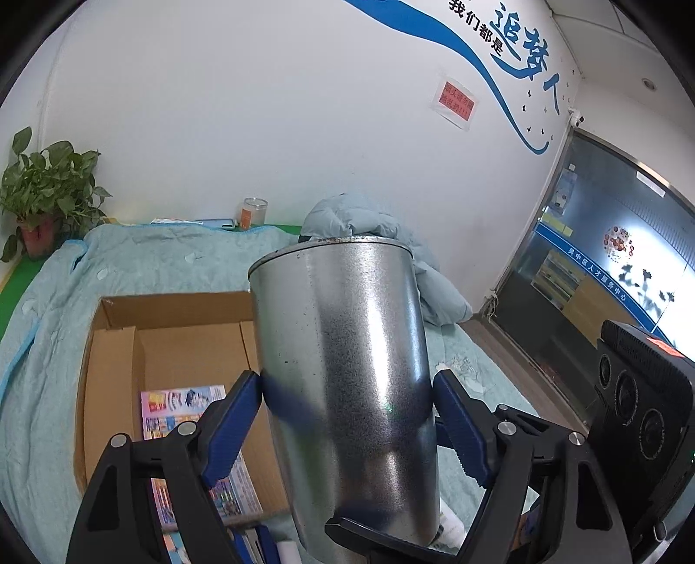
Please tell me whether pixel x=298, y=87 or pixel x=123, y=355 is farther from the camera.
pixel x=298, y=87

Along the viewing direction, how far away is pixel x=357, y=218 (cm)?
65.8 cm

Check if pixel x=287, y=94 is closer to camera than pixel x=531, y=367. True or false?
true

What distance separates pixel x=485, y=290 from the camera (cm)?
218.8 cm

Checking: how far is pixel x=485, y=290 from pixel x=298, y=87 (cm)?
216.4 cm

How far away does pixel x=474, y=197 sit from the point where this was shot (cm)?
138.0 cm

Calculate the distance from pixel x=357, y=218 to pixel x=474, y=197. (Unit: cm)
110.2 cm

